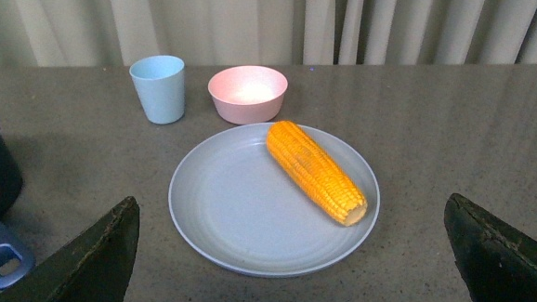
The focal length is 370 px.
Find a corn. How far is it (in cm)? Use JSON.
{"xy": [315, 170], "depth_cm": 39.4}
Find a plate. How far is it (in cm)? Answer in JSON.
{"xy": [242, 212], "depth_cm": 40.5}
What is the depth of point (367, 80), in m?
0.680
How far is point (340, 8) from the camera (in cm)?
67.1
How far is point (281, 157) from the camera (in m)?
0.434
